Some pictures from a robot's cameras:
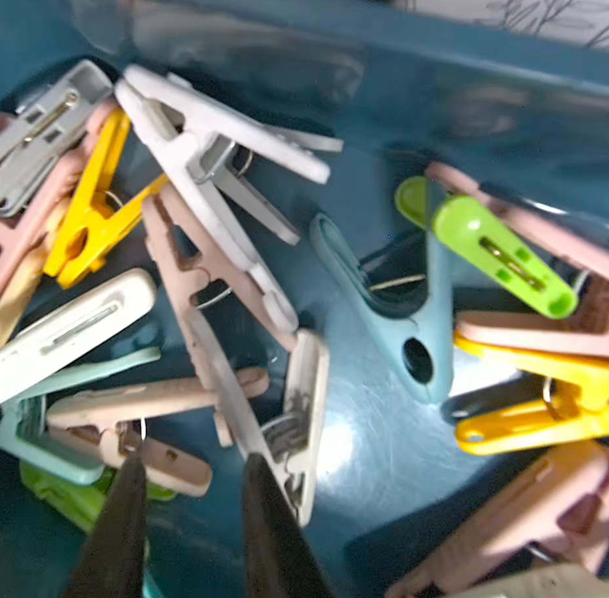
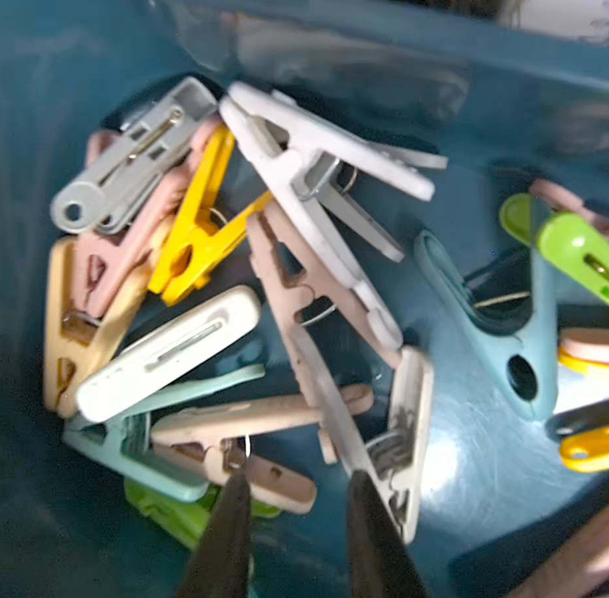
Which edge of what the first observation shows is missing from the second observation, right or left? Right
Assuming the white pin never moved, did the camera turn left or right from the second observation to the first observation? Right
